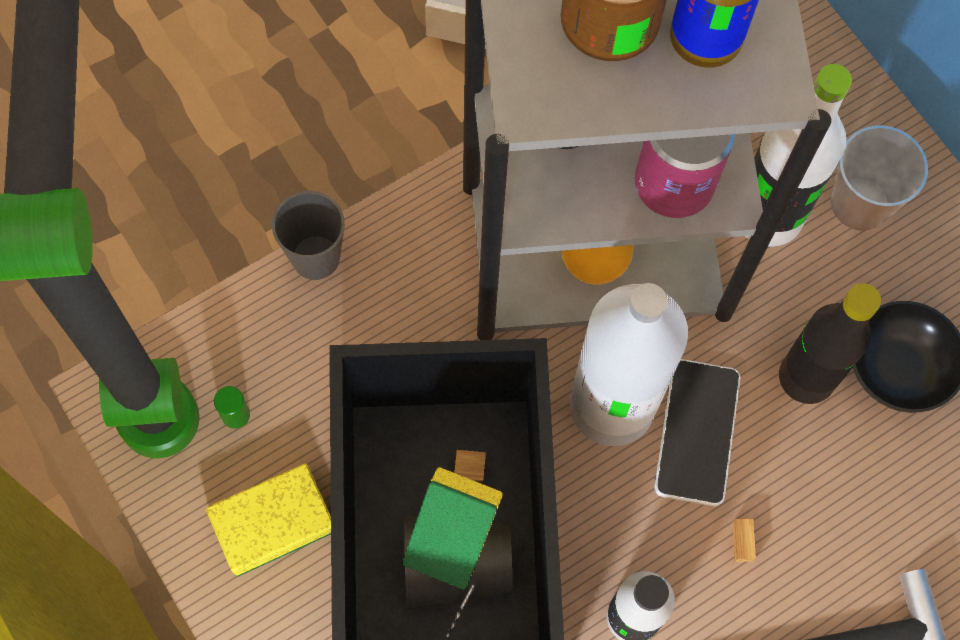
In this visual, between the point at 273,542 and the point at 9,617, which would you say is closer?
the point at 9,617

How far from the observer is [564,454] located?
1551 mm

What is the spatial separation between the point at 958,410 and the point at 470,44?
644 mm

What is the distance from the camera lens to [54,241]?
3.491 feet

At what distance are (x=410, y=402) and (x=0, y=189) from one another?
4.094ft

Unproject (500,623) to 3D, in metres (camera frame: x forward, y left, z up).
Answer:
(1.491, -0.020, -0.295)

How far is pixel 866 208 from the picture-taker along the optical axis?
1.564 meters

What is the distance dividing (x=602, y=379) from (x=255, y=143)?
52.28 inches

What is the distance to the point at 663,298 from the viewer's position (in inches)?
50.27

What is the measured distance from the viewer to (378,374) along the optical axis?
4.785 ft

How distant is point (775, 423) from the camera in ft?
5.137

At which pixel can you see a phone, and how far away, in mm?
[698,433], 1552 mm

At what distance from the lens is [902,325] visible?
5.225 ft

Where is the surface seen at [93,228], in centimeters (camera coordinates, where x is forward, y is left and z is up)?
(250.6, 63.2, 15.0)

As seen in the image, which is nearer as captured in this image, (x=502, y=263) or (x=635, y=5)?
(x=635, y=5)

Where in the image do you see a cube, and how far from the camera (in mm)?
(470, 465), 1513 mm

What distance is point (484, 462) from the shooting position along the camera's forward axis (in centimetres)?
151.4

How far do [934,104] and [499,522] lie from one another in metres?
0.651

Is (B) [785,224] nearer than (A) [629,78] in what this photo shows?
No
